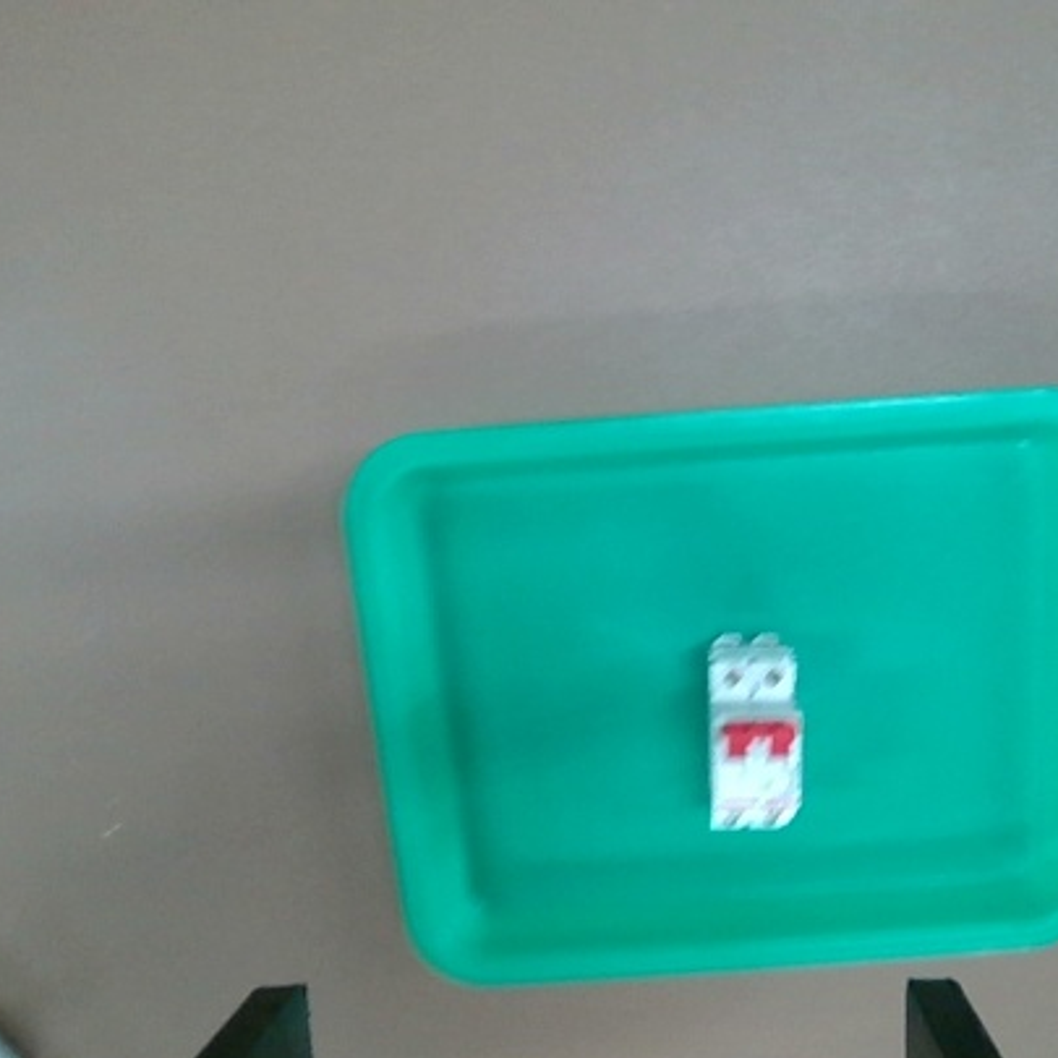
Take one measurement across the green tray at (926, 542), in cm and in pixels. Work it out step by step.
Physical size ≈ 26.1 cm
Edges: (726, 410), (767, 965)
Apparent size = √((767 - 726)² + (965 - 410)²) = 557 px
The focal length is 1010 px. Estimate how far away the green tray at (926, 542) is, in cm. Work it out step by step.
Depth = focal length × physical size / apparent size = 1010 × 26.1 / 557 = 47.3 cm
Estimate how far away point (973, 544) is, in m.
0.46
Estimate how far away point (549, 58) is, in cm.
41.0
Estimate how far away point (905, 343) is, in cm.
43.8
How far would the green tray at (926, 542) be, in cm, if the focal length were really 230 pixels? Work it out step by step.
Depth = focal length × physical size / apparent size = 230 × 26.1 / 557 = 10.8 cm
